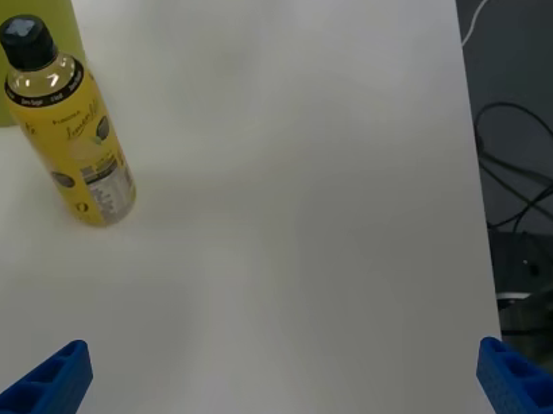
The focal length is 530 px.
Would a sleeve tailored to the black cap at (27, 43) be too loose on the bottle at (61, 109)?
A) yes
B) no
B
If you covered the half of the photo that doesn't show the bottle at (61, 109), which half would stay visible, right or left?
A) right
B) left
B
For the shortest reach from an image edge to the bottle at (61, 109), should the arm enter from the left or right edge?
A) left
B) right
A
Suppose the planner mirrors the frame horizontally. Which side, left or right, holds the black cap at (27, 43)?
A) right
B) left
A
